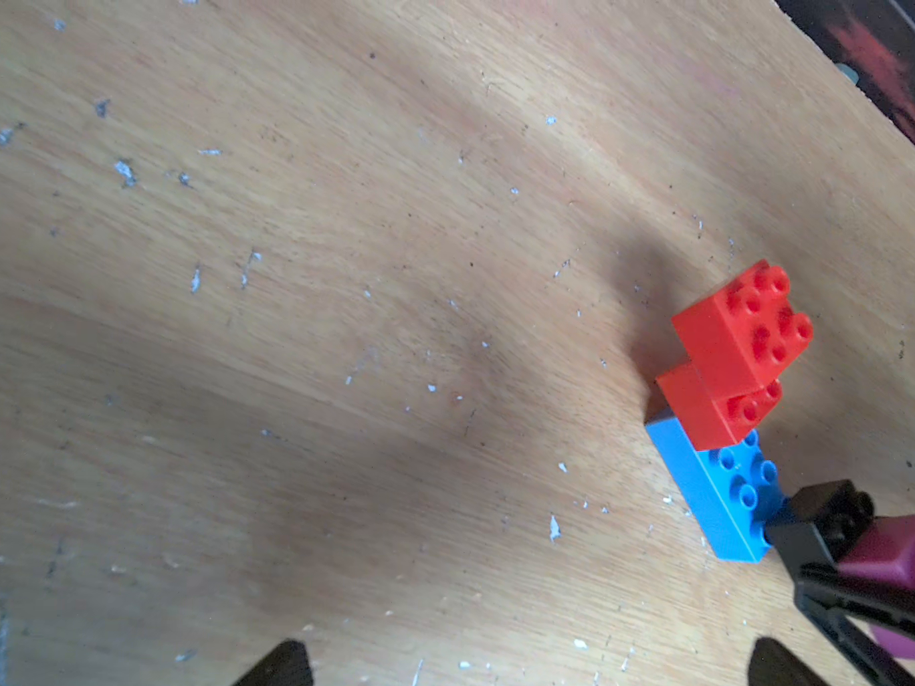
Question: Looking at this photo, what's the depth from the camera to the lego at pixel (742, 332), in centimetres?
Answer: 14.4

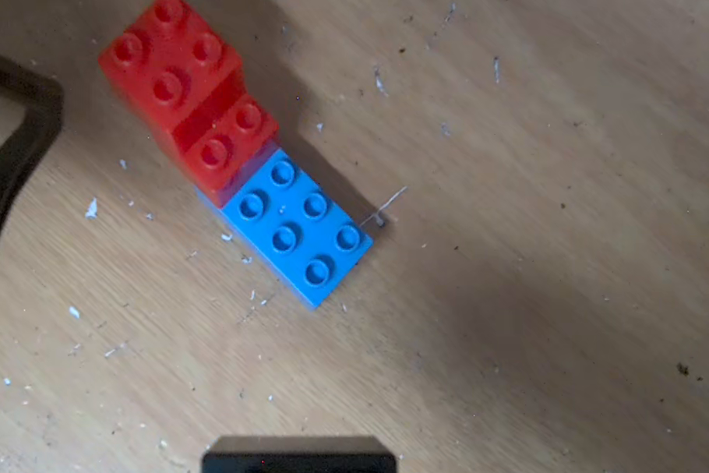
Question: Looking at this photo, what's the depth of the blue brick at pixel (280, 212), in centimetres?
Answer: 18.7

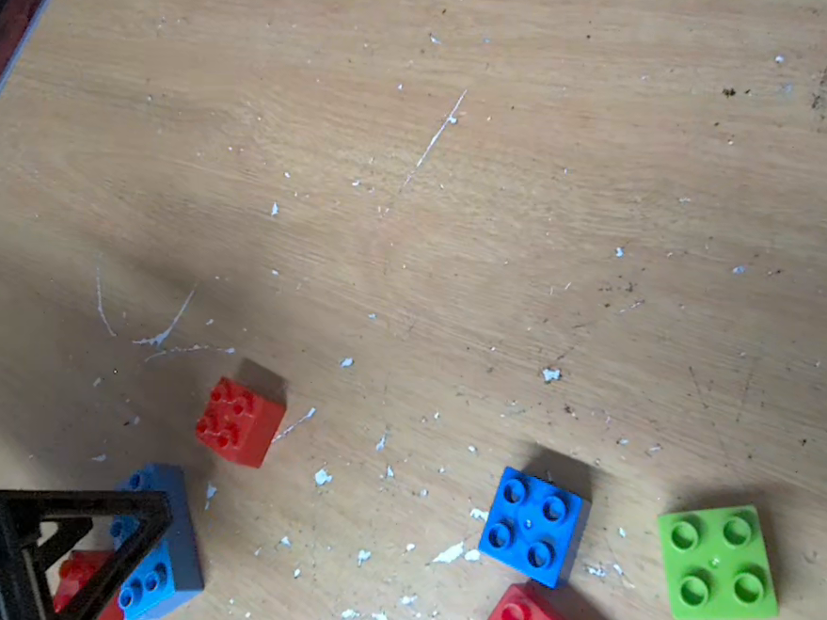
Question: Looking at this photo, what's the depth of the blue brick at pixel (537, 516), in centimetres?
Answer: 23.4

